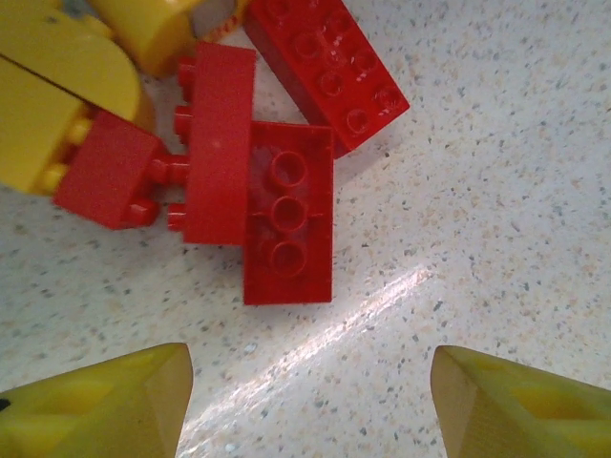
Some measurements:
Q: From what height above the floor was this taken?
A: The lens's height over the floor is 0.152 m.
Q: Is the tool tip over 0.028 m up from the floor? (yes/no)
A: Yes
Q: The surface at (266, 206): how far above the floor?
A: The surface at (266, 206) is 0.017 m above the floor.
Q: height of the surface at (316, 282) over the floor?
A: Measured up from the floor, the surface at (316, 282) is at 0.022 m.
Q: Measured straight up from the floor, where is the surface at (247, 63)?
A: Measured up from the floor, the surface at (247, 63) is at 0.031 m.
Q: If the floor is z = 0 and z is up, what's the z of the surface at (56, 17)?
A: Relative to the floor, the height of the surface at (56, 17) is 0.032 m.
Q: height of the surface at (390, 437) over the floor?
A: Measured up from the floor, the surface at (390, 437) is at 0.000 m.
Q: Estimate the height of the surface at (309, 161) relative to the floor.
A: The surface at (309, 161) is 0.019 m above the floor.
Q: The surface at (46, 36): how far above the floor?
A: Relative to the floor, the height of the surface at (46, 36) is 0.032 m.
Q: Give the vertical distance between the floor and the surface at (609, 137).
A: Relative to the floor, the height of the surface at (609, 137) is 0.000 m.
